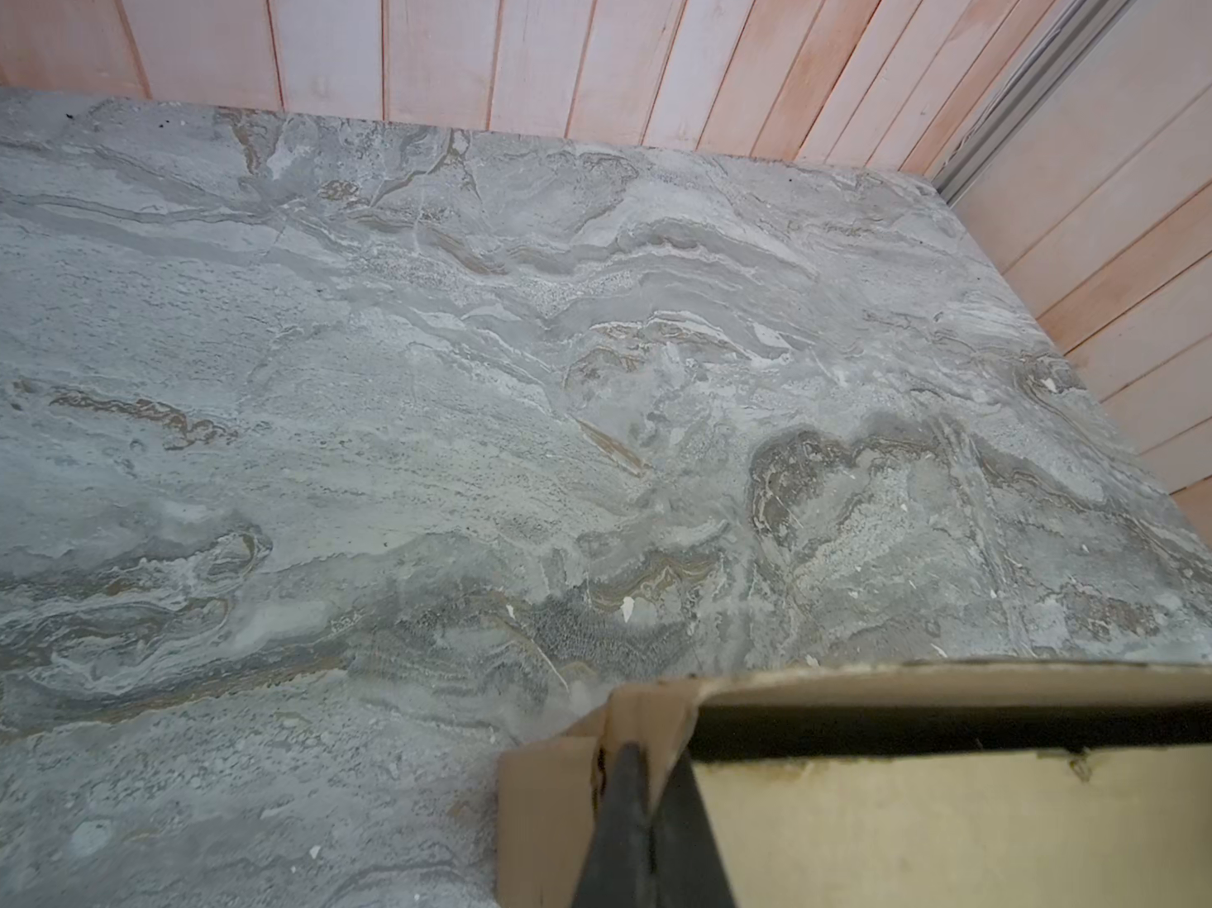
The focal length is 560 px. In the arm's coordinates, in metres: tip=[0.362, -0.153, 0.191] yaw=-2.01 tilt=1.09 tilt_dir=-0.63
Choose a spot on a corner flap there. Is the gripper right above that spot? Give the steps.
Corner flap there: at (658, 767)
Going straight down, the gripper lands at: (501, 824)
Error right in the image: about -0.001 m
Error up in the image: about 0.000 m
Image right, in the arm's axes = (cos(yaw), sin(yaw)) = (cos(-2.01), sin(-2.01)) = (-0.425, -0.905)
Image up, in the arm's axes = (-sin(yaw), cos(yaw)) = (0.905, -0.425)
Move = error right * image right + error up * image up = -0.001 * (-0.425, -0.905) + 0.000 * (0.905, -0.425) = (0.000, 0.001) m
Goal = tip + move = (0.362, -0.153) + (0.000, 0.001) = (0.362, -0.152) m
Length of the move = sqrt(0.000^2 + 0.001^2) = 0.001 m
Lined up (within 0.02 m)? 0.001 < 0.02, so yes
